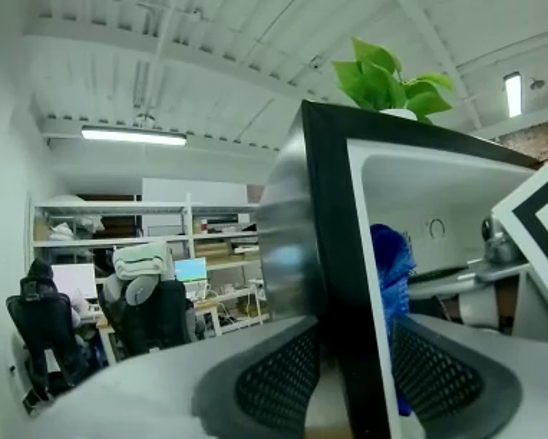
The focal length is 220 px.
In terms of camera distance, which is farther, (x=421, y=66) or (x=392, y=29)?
(x=421, y=66)

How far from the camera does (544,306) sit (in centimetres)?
4.1

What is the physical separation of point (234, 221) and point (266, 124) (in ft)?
5.132

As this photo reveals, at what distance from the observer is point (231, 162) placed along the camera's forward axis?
3864mm

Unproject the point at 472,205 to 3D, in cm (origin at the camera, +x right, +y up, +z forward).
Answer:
(37.5, 2.3, 29.9)

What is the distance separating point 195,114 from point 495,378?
10.782ft

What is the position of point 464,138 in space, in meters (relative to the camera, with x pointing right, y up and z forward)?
(0.145, 0.066, 0.119)

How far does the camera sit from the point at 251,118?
294.3 centimetres

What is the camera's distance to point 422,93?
0.221m

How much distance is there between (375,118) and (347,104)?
3014 mm

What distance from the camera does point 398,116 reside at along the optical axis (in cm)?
10.8

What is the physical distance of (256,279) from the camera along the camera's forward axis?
347.0 centimetres

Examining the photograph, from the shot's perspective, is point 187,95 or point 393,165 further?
point 187,95

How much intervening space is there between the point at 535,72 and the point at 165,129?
16.890 feet

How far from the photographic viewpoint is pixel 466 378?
0.043 m

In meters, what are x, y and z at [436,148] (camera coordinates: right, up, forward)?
(0.106, 0.049, 0.112)

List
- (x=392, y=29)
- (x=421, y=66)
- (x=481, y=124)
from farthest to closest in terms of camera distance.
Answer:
1. (x=481, y=124)
2. (x=421, y=66)
3. (x=392, y=29)

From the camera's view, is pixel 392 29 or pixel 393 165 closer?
pixel 393 165

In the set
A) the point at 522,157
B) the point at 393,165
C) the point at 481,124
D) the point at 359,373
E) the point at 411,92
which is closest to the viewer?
the point at 359,373

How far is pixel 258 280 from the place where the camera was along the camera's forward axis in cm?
335.1

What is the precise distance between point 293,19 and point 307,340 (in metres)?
2.147

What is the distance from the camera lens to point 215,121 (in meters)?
2.972

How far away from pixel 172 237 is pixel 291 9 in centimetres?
286.3
